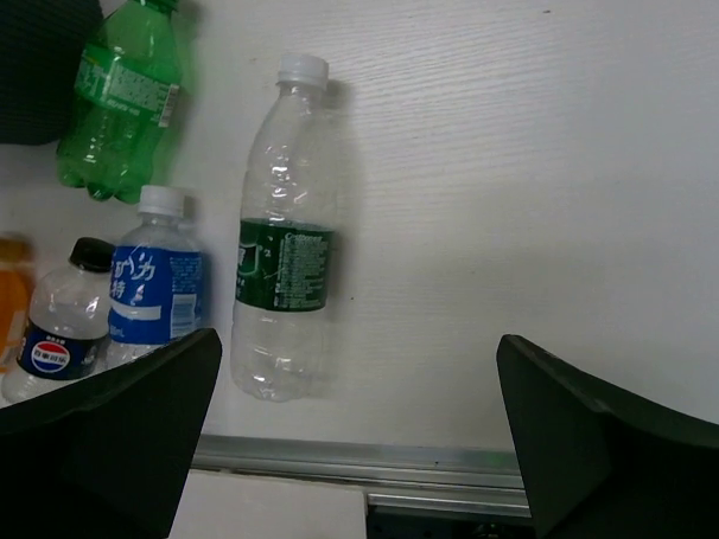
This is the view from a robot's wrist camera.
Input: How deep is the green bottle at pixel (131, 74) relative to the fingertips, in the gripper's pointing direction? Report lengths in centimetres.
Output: 22.2 centimeters
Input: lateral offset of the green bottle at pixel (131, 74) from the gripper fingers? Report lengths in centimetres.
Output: left 15.9 centimeters
